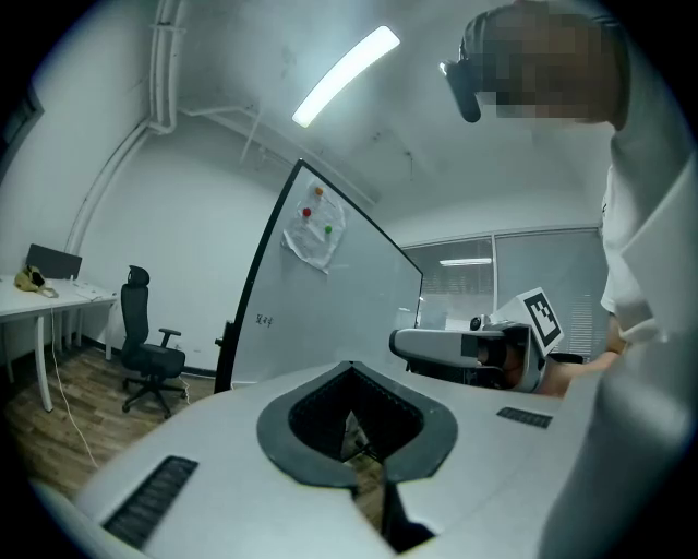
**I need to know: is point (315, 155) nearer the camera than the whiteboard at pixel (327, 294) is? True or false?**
false

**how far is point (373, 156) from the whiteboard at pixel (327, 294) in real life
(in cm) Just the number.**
264.2

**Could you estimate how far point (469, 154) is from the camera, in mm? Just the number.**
1695

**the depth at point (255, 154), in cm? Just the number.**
195.2

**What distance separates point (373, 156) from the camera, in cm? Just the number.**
224.2

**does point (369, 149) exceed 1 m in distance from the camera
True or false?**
true

